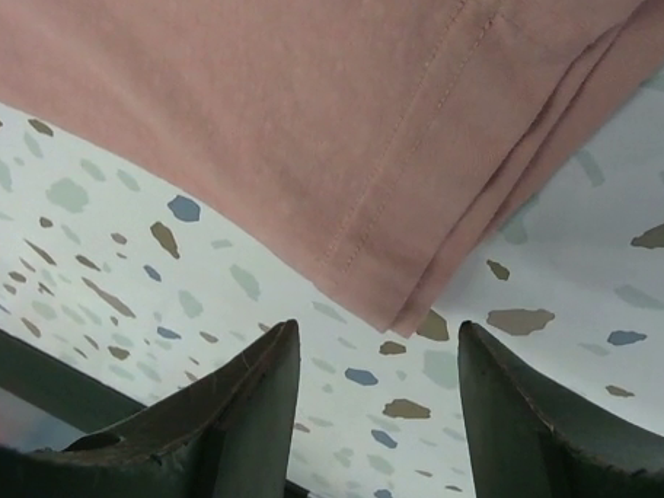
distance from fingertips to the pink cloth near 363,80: 2.5 in
